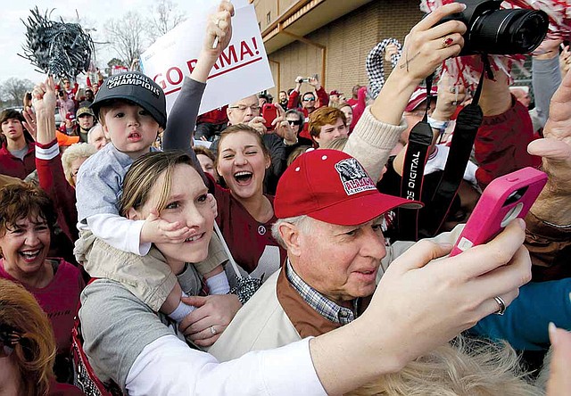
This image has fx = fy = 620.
the pink cell phone at (500, 206) vs the tan jacket at (274, 318), which is further away
tan jacket
For my lab report, what is the width of the camera lens in centimetres? Leave out the unit.
6.3
Need depth of the camera lens from the camera. Give it in centimetres. Leave out the unit.
87.9
